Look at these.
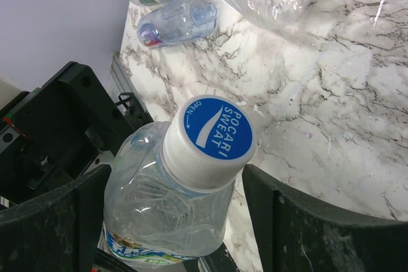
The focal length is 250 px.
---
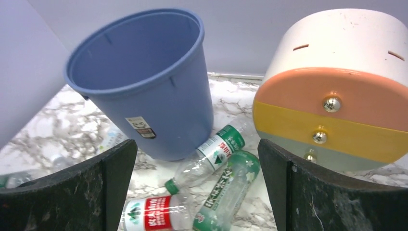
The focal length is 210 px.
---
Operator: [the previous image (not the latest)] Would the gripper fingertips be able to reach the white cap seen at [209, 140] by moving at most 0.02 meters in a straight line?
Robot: No.
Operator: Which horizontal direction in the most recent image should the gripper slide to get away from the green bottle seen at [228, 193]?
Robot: Left.
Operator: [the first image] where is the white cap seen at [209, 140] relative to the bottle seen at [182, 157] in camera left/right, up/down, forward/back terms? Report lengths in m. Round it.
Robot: Right by 0.01 meters / up by 0.01 meters / back by 0.00 meters.
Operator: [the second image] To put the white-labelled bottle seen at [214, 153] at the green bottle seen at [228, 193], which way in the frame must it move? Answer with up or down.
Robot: Down.
